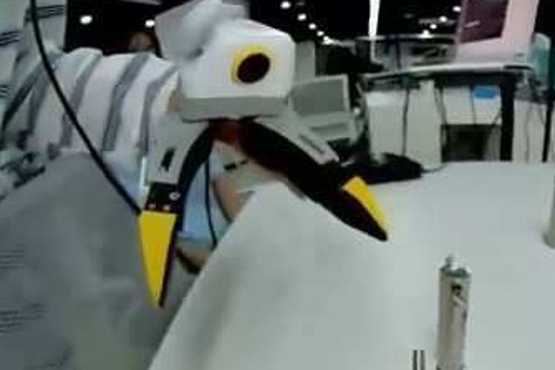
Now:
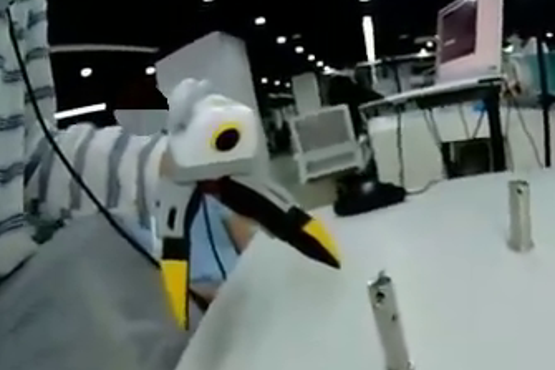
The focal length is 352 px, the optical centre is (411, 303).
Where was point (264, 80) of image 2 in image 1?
hidden
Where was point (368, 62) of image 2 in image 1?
[369, 37]
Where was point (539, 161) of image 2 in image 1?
[537, 156]
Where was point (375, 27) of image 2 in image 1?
[381, 3]
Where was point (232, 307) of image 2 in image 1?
[231, 273]
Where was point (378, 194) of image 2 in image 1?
[393, 167]
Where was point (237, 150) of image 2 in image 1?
[265, 83]
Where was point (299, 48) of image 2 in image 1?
[301, 16]
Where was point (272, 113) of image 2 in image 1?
hidden
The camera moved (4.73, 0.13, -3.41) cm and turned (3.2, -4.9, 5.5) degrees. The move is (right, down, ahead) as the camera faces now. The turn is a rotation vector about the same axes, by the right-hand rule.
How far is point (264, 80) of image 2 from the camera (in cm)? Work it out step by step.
In image 1: hidden, so can't triangulate
Depth ≈ 416.0 cm
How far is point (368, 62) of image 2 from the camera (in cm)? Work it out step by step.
In image 1: (369, 37)
Lens distortion: too large to triangulate
Depth ≈ 434.9 cm
